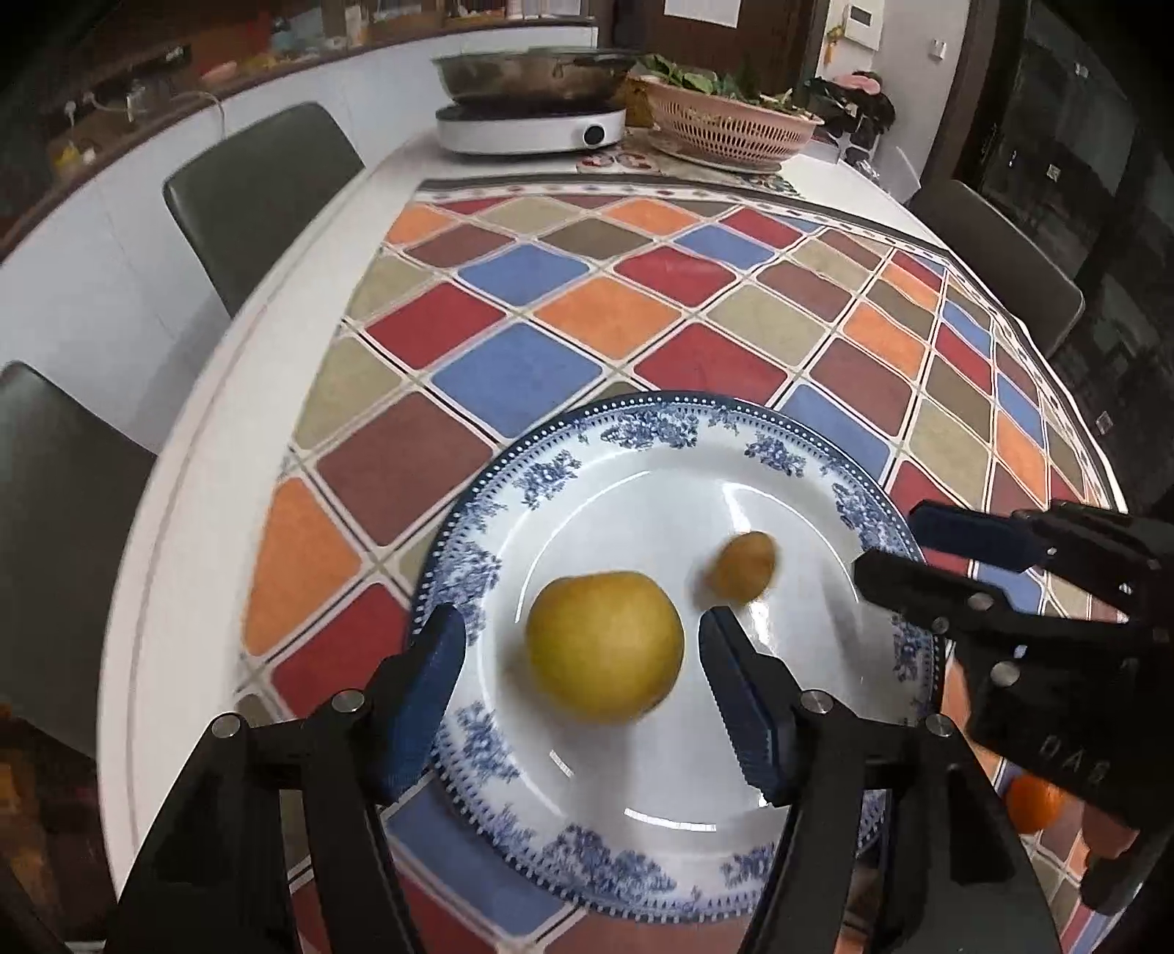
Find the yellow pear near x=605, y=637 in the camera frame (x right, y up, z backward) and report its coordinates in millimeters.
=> (6, -37, -116)
